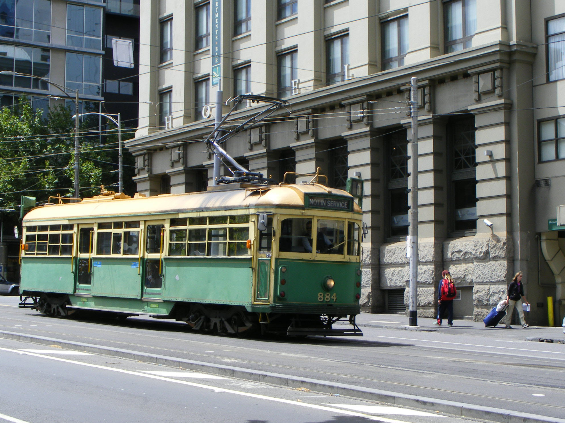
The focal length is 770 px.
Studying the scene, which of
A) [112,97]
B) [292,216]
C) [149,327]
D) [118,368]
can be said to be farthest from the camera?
[112,97]

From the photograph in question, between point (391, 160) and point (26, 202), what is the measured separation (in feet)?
42.1

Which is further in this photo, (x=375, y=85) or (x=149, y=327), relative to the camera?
(x=375, y=85)

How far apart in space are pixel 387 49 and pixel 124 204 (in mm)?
12727

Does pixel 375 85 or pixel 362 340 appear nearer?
pixel 362 340

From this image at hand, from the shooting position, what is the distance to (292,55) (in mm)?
31742

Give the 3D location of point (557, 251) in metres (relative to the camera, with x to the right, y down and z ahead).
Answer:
(8.45, 1.22, 23.71)

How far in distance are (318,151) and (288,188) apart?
13689mm

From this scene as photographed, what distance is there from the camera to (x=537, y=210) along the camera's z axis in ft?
77.9

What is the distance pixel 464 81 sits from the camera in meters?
24.9

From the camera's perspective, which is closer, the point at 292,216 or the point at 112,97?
the point at 292,216

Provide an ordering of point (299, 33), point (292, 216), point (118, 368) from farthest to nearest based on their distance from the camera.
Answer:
point (299, 33) → point (292, 216) → point (118, 368)

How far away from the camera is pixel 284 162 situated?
32.4m

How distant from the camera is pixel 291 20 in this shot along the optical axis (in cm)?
3157

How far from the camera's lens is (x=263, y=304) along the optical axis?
16.0 meters

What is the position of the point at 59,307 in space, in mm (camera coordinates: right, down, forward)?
(-6611, 2832, 22849)

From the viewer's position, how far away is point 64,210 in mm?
22306

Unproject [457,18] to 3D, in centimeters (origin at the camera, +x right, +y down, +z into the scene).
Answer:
(590, -649, 2586)

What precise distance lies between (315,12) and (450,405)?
79.1ft

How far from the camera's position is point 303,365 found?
39.2 ft

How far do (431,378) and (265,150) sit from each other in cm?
2188

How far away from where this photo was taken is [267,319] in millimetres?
16244

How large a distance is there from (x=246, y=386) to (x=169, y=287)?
854 cm
